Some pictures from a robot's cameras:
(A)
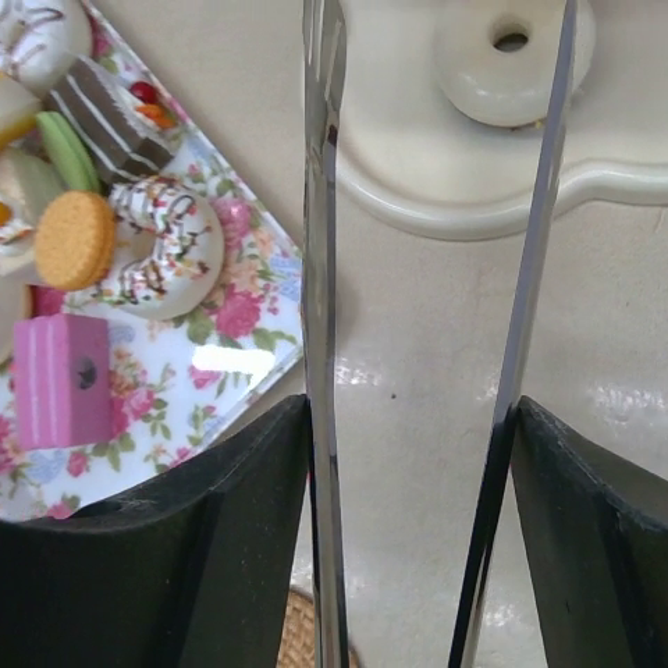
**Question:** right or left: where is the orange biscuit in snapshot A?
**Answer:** left

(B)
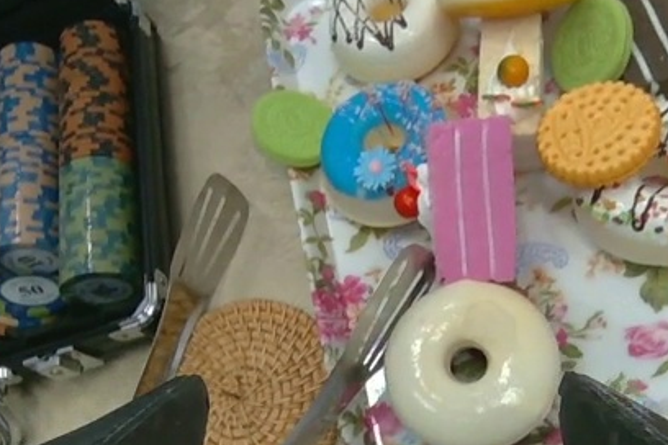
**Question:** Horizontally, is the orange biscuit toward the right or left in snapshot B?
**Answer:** right

